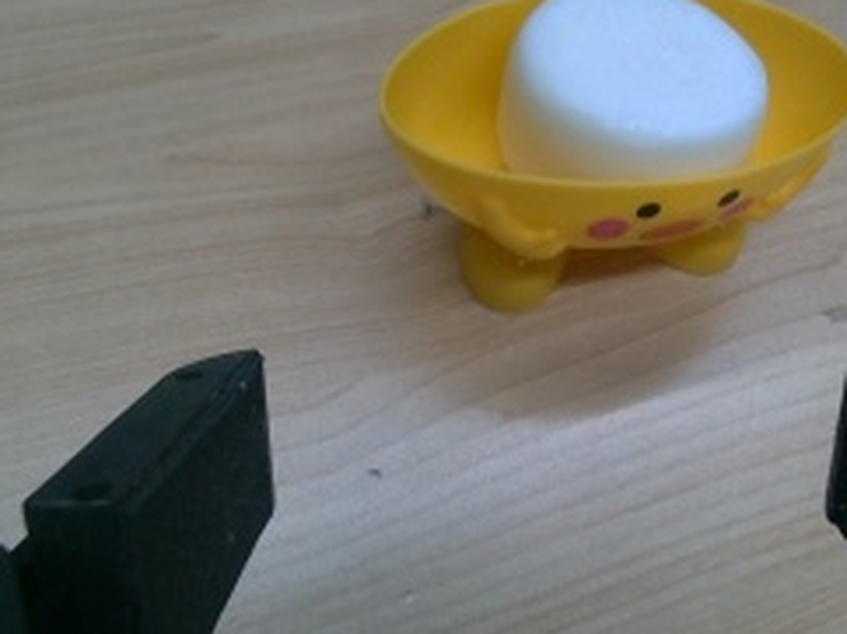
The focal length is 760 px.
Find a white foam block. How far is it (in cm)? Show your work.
Location: (631, 78)
Endpoints: (505, 82), (768, 82)
Size in pixels = 768 − 505 = 263 px
Real size ≈ 6.3 cm
Distance = focal length × real size ÷ size in pixels = 760 × 6.3 ÷ 263 = 18.2 cm
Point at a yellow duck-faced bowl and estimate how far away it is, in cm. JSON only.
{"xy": [547, 208], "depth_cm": 17.2}
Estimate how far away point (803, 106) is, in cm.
20.6
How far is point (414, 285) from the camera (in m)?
0.217
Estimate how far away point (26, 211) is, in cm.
21.9
